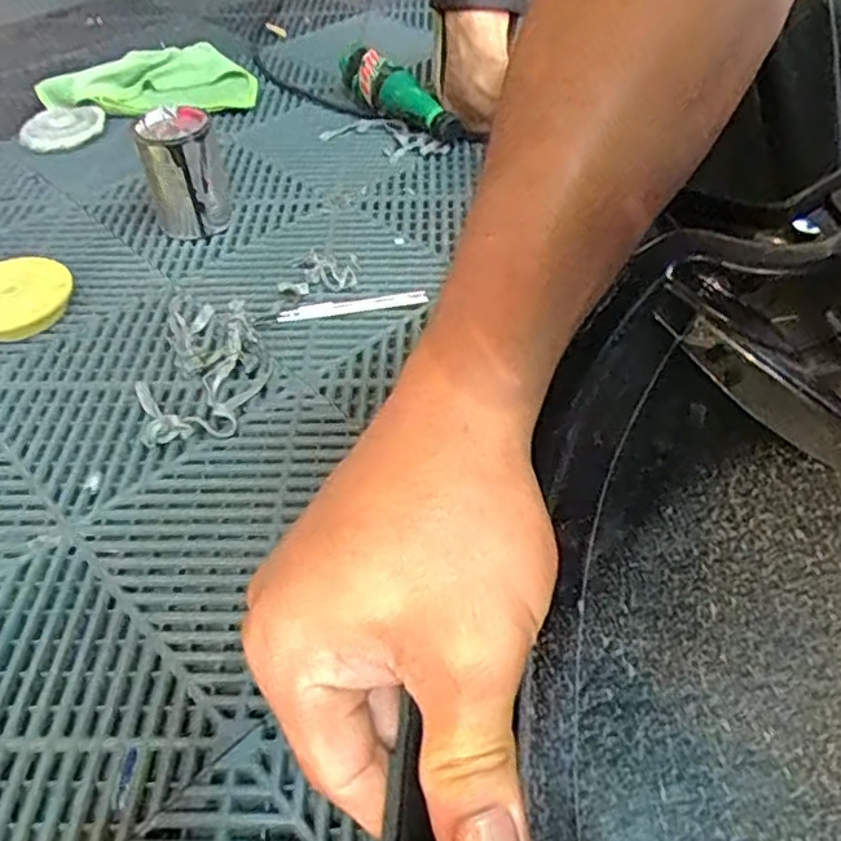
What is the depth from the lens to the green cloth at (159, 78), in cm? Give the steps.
Edges: (33, 90), (256, 77)
Physical span across the line of sight ≈ 28.6 cm
Apparent span = √((256 − 33)² + (90 − 77)²) = 223 px
Focal length ≈ 740 px
Depth = focal length × physical span / apparent span = 740 × 28.6 / 223 = 94.9 cm
